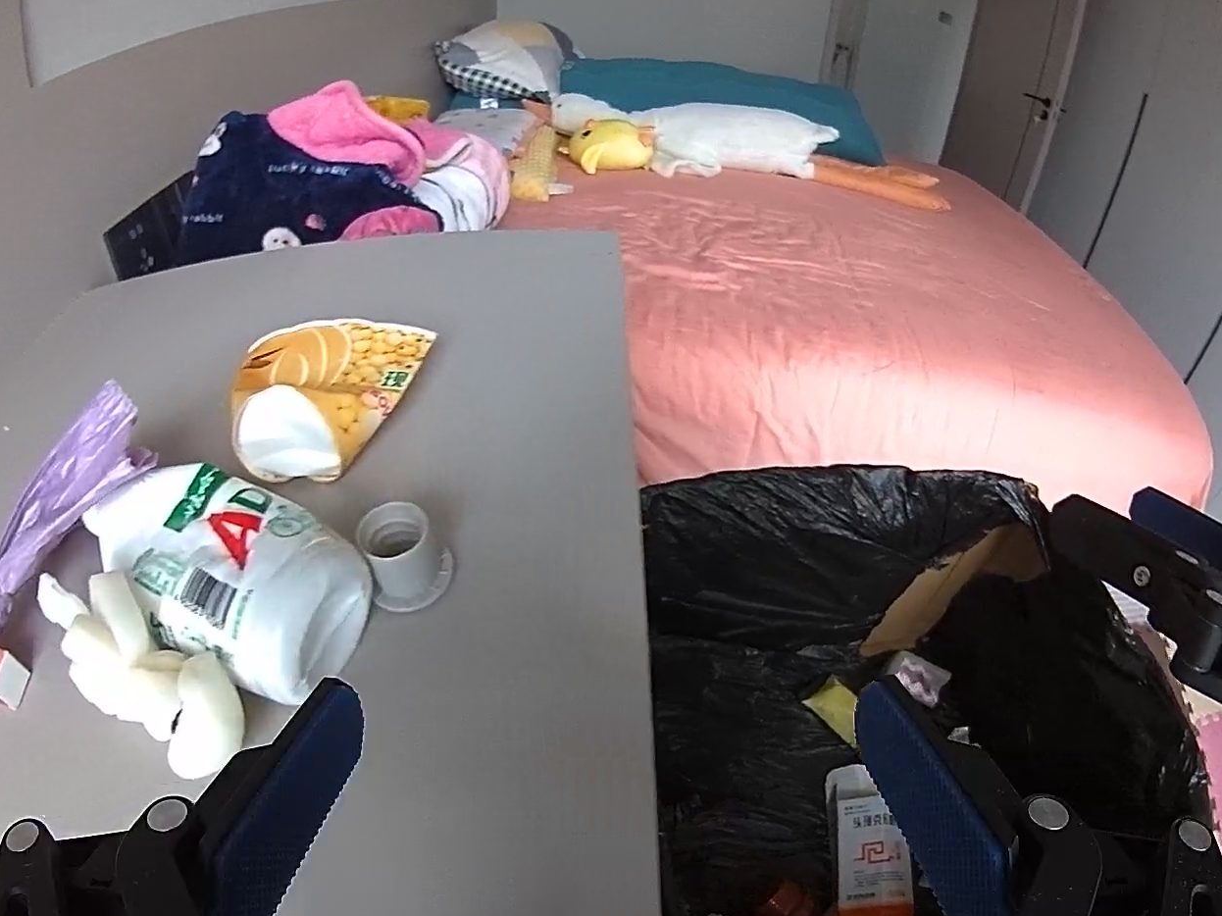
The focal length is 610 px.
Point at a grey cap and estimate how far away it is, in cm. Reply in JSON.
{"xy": [405, 558], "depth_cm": 17.7}
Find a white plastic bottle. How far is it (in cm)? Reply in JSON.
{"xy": [248, 573], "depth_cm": 15.2}
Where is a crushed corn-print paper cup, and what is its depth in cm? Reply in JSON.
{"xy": [327, 396], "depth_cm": 20.6}
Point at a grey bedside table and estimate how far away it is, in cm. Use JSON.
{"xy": [464, 690], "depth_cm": 17.7}
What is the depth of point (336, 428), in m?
0.209
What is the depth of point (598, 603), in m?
0.201
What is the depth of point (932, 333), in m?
0.892
